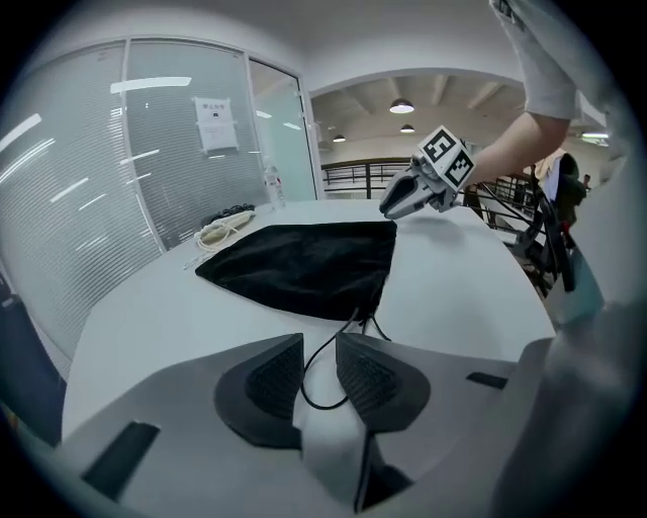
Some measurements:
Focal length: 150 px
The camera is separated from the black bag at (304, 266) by 22.0 centimetres.
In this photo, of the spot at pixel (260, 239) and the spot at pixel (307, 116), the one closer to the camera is the spot at pixel (260, 239).
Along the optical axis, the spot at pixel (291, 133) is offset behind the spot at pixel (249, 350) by 155.5 centimetres.
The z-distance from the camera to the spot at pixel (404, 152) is 430.0 centimetres.
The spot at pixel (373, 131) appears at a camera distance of 415.0 centimetres.
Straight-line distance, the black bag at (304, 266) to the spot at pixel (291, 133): 218.3 centimetres.
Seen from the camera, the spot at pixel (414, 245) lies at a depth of 23.8 centimetres.
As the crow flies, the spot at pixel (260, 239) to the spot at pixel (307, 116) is 232.3 centimetres.
